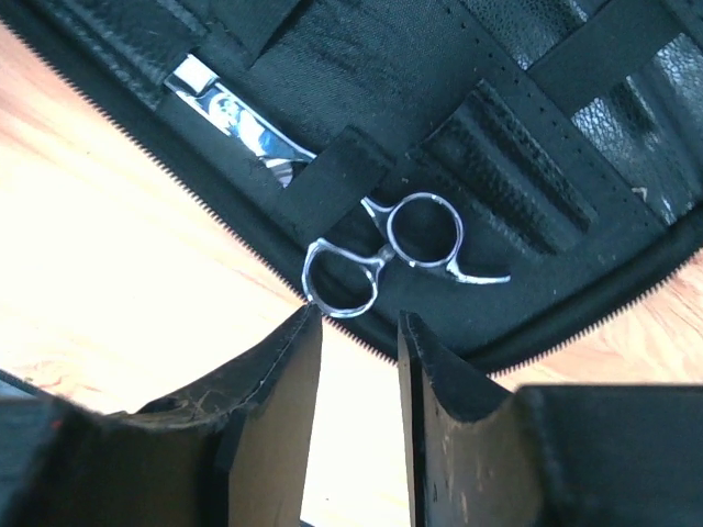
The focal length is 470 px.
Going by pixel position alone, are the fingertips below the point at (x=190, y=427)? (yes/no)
No.
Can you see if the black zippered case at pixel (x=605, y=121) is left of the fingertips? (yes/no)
no
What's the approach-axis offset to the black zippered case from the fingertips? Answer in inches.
Looks like 1.1 inches.
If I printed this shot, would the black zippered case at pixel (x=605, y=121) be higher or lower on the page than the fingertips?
The black zippered case at pixel (x=605, y=121) is higher in the shot.
